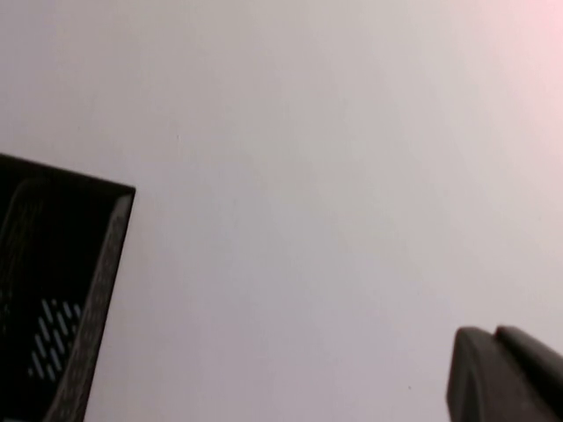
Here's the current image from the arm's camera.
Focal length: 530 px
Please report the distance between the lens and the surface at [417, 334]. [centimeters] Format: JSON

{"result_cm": 38.9}

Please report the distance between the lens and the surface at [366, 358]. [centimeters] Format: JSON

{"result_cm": 38.4}

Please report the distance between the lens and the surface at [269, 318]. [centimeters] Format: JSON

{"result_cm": 38.1}

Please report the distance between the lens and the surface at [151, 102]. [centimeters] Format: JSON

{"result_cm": 38.4}

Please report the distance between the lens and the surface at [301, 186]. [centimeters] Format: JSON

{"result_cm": 38.9}

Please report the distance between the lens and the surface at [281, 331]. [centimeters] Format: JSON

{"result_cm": 38.1}

